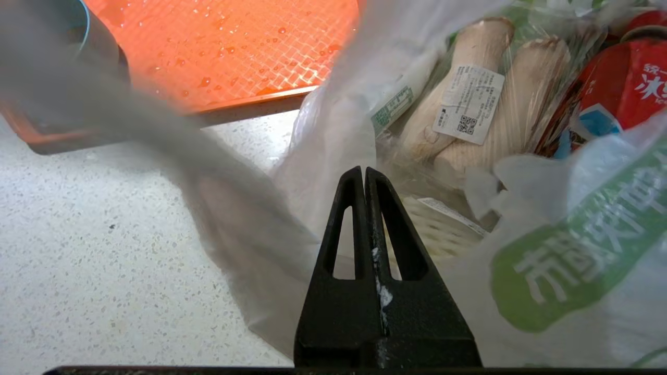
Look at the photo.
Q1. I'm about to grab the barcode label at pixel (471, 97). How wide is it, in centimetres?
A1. 4.1 cm

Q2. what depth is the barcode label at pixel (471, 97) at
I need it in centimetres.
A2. 26.6 cm

